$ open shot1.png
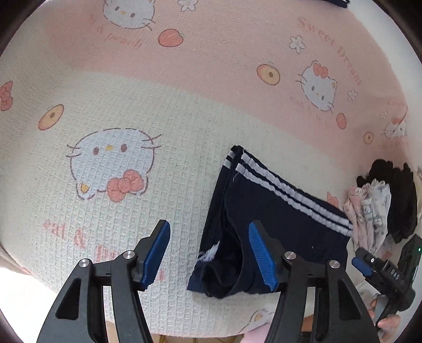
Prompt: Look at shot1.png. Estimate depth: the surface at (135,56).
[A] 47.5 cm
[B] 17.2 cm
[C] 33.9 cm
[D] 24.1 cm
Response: [D] 24.1 cm

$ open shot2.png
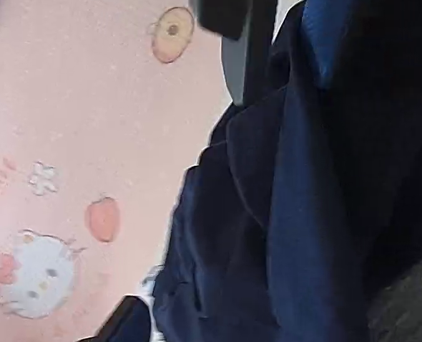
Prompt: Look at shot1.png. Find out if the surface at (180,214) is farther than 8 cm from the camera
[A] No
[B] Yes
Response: [B] Yes

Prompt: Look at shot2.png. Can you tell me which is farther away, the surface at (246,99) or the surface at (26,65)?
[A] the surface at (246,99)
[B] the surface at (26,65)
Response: [B] the surface at (26,65)

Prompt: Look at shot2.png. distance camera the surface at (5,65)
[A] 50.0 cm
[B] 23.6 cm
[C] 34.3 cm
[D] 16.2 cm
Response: [A] 50.0 cm

